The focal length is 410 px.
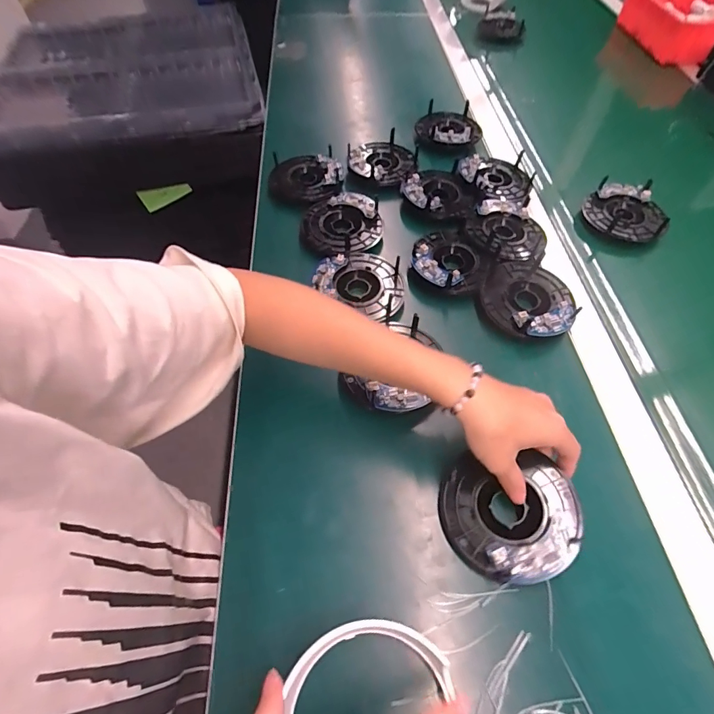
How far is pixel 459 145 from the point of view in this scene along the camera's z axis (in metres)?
0.61

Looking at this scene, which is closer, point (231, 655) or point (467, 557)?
point (231, 655)

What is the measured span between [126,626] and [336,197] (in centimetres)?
47.4

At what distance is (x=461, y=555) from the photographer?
0.31 metres

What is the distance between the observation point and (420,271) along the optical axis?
0.45 m

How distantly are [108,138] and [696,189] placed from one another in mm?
1137

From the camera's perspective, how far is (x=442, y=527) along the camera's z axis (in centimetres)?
32.4

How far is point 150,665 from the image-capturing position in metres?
0.24

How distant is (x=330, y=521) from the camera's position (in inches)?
12.80

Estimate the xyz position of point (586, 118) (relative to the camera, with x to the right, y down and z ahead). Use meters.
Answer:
(0.674, -0.701, 1.190)

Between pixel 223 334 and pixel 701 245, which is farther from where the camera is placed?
pixel 701 245

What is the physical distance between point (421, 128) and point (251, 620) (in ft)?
2.23

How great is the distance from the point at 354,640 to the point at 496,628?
102 millimetres

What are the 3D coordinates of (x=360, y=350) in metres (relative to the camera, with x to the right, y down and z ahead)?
(0.003, -0.005, 0.300)

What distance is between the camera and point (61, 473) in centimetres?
20.4

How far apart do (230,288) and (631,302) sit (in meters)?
1.01

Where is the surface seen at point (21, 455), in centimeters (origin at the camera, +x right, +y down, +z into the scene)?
(-15.1, 4.4, 18.2)

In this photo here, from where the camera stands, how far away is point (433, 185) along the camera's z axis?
554 mm

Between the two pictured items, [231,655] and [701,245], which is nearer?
[231,655]

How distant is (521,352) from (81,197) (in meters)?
0.87

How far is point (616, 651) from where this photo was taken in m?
0.28

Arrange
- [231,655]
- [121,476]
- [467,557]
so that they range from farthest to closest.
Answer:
[467,557] > [231,655] > [121,476]

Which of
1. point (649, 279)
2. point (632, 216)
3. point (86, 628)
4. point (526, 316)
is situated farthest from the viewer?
point (649, 279)
